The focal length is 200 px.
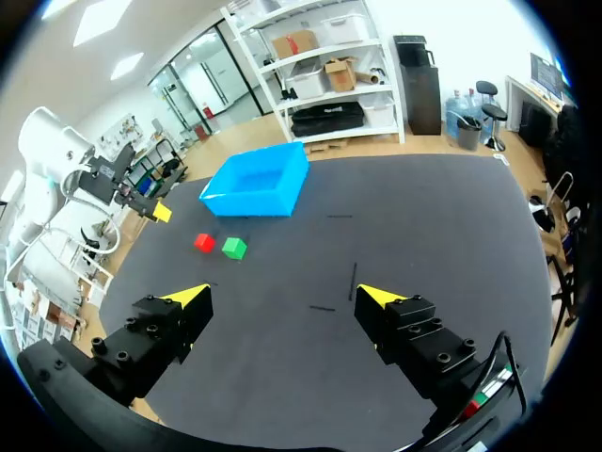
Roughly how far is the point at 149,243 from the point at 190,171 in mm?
2782

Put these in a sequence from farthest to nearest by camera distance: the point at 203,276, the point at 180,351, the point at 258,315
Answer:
the point at 203,276, the point at 258,315, the point at 180,351

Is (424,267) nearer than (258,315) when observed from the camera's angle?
Yes

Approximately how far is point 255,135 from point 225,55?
193.5 centimetres

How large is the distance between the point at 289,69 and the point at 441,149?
1696mm

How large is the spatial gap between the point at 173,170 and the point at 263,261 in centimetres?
370.7

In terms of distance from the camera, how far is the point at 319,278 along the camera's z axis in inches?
11.23

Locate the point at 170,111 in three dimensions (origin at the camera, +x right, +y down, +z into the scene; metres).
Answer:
(-2.786, -2.513, 3.528)

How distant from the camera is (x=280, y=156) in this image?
470 mm

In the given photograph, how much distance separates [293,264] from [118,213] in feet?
13.482

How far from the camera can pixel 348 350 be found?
20.0cm

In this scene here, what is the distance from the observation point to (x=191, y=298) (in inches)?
3.36

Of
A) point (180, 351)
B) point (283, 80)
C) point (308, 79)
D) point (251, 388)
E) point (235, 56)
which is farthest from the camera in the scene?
point (235, 56)

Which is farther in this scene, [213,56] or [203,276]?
[213,56]

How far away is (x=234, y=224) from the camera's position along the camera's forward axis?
0.443 m

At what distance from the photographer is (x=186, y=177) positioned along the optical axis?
2852mm

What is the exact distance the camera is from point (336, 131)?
5.754ft

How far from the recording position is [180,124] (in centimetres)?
374.7

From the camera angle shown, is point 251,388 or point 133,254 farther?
point 133,254

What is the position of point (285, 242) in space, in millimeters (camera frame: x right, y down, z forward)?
(-9, 41, 354)

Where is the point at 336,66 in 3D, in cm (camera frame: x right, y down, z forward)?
(34.7, -115.8, 115.2)

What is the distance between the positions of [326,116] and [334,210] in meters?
1.671

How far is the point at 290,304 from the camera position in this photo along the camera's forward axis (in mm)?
273
